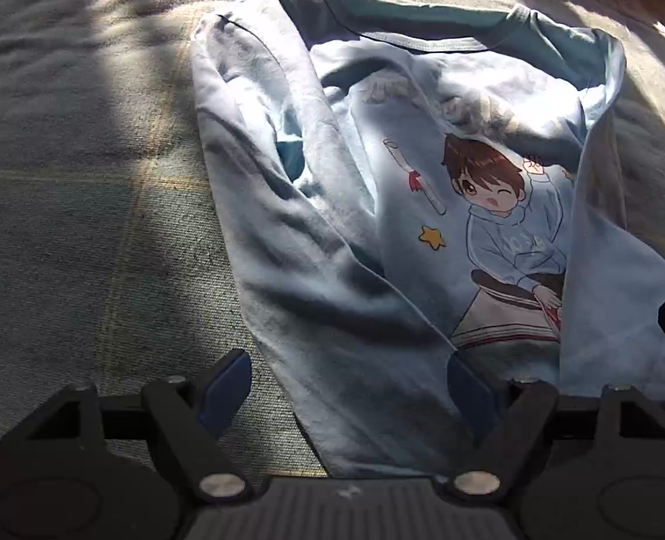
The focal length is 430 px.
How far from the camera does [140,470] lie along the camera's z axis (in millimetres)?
63

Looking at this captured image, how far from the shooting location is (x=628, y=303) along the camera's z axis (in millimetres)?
185

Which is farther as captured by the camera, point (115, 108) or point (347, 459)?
point (115, 108)

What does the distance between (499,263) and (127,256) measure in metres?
0.195

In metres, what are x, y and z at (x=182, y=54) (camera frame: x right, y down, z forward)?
(-0.107, -0.151, 0.264)

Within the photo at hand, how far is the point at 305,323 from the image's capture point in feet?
0.612

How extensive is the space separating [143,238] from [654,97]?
52.2cm

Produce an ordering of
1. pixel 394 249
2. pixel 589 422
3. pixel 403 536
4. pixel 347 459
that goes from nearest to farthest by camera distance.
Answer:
pixel 403 536, pixel 589 422, pixel 347 459, pixel 394 249

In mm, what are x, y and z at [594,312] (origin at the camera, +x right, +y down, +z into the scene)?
(125, 22, 179)

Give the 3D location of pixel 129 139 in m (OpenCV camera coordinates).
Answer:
(-0.126, -0.079, 0.237)

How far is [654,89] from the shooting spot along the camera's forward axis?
36.8 centimetres

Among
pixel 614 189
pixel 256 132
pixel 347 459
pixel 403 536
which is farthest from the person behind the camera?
pixel 614 189

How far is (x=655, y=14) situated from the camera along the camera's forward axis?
0.455 meters

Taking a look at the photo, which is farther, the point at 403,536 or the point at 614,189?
the point at 614,189

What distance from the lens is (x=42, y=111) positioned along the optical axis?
0.769 feet

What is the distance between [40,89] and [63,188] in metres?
0.098

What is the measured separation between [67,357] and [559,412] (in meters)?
0.220

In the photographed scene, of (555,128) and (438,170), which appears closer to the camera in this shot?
(438,170)

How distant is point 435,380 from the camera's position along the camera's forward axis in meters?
0.170

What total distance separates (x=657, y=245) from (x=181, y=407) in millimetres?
363

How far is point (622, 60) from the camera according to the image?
26.6cm

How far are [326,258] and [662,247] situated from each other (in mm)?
295

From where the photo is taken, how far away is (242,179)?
21.1cm
